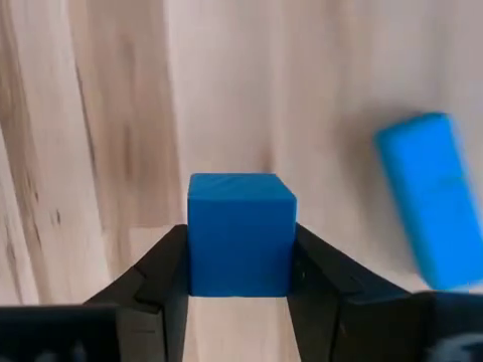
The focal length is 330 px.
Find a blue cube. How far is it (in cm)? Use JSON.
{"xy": [240, 202], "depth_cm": 8.8}
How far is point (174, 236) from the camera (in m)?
0.096
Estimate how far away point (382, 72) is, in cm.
13.7
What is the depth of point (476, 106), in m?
0.136
